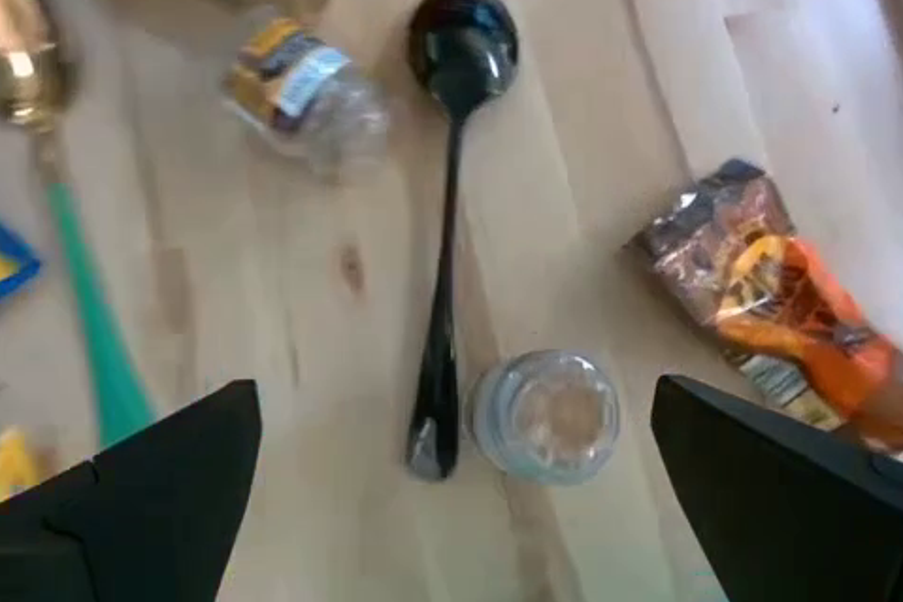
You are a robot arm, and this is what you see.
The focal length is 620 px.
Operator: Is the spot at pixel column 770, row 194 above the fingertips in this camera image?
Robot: yes
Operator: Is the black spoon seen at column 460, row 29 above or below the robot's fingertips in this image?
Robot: above
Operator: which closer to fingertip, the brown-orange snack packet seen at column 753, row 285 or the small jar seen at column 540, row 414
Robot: small jar
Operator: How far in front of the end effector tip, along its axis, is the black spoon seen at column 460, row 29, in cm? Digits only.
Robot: 16.8
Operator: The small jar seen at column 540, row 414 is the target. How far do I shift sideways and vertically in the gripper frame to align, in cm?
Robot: 2.5 right, 3.4 down
